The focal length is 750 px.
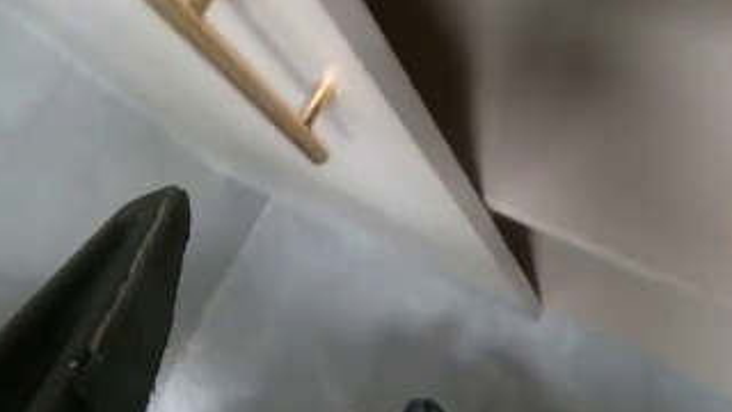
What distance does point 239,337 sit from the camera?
0.964m

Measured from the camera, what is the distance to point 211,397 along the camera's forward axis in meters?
0.963

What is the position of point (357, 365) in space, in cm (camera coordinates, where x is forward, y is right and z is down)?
(88.8, -0.7, 19.0)

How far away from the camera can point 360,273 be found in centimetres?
93.8

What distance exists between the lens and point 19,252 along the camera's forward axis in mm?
720

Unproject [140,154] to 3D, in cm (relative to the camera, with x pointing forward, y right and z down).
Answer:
(77.1, -22.5, -5.1)

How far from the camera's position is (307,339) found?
0.921m

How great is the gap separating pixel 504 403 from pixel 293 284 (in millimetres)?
308

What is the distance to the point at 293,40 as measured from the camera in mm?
274

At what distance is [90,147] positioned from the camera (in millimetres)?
715

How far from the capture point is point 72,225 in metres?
0.746

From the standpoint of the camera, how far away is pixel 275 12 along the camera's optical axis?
0.255 meters

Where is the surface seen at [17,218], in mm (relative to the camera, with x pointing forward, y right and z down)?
(694, -312, 12)
